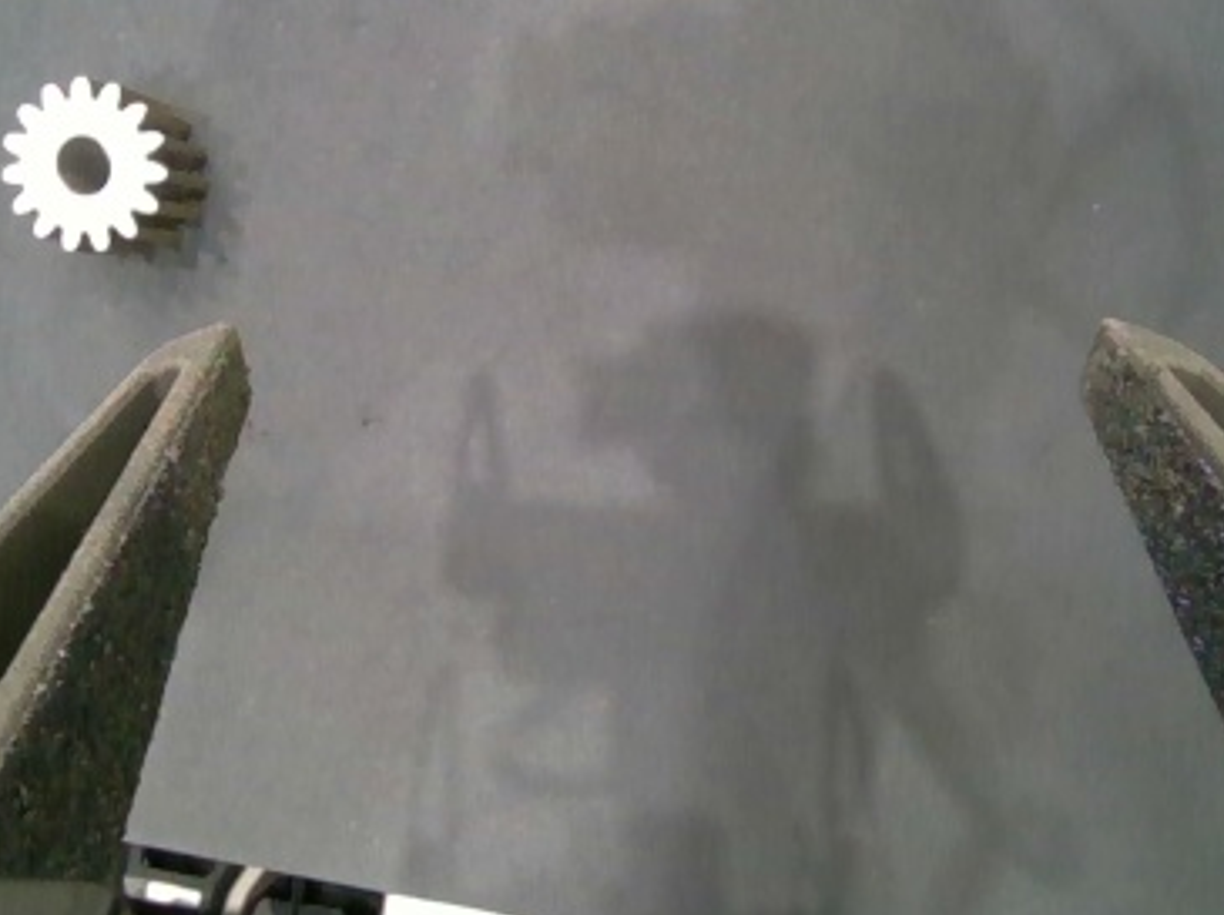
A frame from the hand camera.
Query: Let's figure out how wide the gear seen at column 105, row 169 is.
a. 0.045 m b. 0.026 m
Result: a. 0.045 m
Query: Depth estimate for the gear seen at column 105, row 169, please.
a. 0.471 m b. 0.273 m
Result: b. 0.273 m
